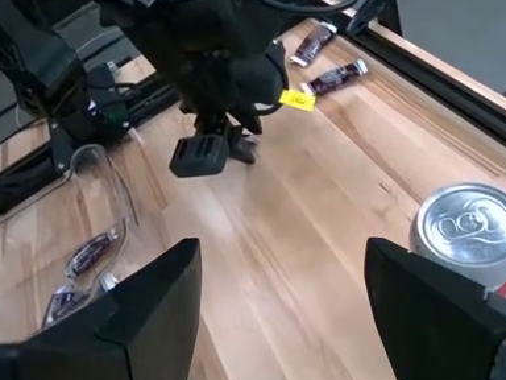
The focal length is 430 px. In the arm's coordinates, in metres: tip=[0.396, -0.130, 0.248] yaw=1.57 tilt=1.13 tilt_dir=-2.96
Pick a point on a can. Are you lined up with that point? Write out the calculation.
Can: at (473, 235)
Where the gripper would land if it went straight down: below the image
Gap right in the image ~ 0.067 m
Gap up in the image ~ 0.072 m
Image right, in the arm's axes = (cos(yaw), sin(yaw)) = (cos(1.57), sin(1.57)) = (0.001, 1.000)
Image up, in the arm's axes = (-sin(yaw), cos(yaw)) = (-1.000, 0.001)
Move = gap right * image right + gap up * image up = 0.067 * (0.001, 1.000) + 0.072 * (-1.000, 0.001) = (-0.072, 0.067) m
Goal = tip + move = (0.396, -0.130) + (-0.072, 0.067) = (0.324, -0.063) m
Distance to move = sqrt((-0.072)**2 + 0.067**2) = 0.098 m
Lined up (within 0.02 m)? 0.098 >= 0.02, so no
